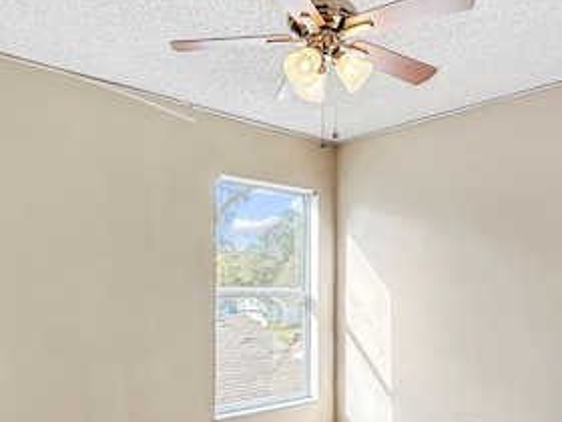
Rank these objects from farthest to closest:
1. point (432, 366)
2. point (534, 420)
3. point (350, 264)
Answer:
point (350, 264) → point (432, 366) → point (534, 420)

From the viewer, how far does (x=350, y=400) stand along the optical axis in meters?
4.01

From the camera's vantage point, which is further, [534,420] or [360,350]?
[360,350]

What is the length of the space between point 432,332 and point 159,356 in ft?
5.82

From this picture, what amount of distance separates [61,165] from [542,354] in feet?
9.40

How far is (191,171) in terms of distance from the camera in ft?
11.8

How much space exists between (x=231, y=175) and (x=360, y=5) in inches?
64.7

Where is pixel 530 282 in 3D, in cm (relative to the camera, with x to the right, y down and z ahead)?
(146, 43, 306)

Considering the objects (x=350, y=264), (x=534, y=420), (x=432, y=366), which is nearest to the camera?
(x=534, y=420)

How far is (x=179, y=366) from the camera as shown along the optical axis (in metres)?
3.37

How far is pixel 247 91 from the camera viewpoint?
337cm

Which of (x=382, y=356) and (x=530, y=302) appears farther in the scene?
(x=382, y=356)

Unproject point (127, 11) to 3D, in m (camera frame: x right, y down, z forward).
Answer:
(-0.63, -0.81, 2.52)

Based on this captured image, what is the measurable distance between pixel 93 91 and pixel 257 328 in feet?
6.01

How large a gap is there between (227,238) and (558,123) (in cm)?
216

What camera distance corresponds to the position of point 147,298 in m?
3.30

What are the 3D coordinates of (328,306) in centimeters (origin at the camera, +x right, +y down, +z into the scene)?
(38, 77, 420)

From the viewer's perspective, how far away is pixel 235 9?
2.47 meters

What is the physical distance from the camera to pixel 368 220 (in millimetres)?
4081

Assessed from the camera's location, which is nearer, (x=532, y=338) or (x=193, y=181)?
(x=532, y=338)

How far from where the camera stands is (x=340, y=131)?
4119 millimetres

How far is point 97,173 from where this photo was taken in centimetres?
321

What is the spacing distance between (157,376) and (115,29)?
6.22 ft
